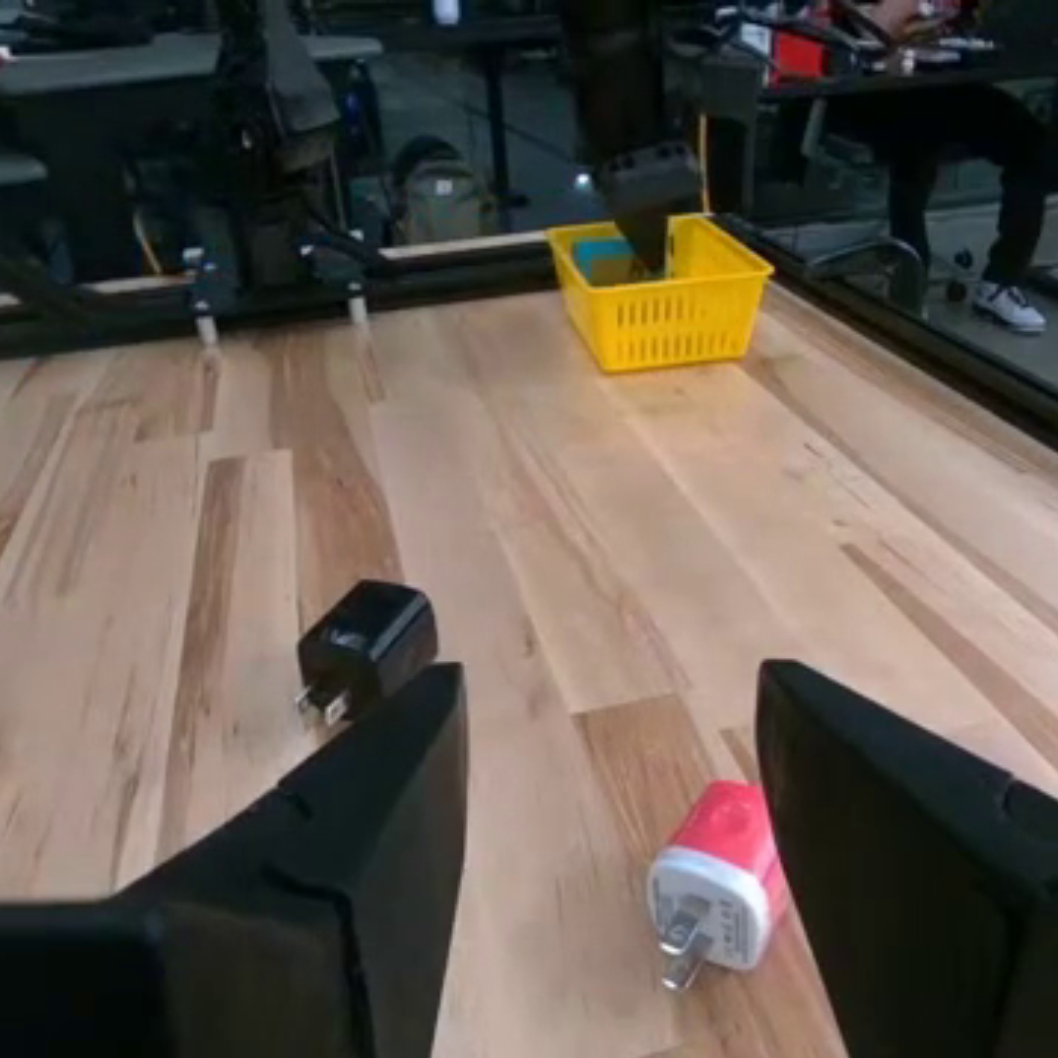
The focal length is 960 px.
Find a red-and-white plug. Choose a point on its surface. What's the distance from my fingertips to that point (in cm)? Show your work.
Where the fingertips would meet: at (626, 697), depth ≈ 10.9 cm
Red-and-white plug: at (713, 885), depth ≈ 22.0 cm
Ahead = object depth − fingertip depth = 22.0 − 10.9 = 11.1 cm
Right of the fingertips ≈ 3.1 cm
Down from the fingertips ≈ 6.3 cm
Total distance = √(ahead² + right² + down²) = √(11.1² + 3.1² + 6.3²) = 13.1 cm
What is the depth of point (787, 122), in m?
3.115
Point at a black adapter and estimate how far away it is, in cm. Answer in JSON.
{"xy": [364, 648], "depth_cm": 30.9}
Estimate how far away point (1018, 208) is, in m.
3.202
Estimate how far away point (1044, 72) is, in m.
3.050
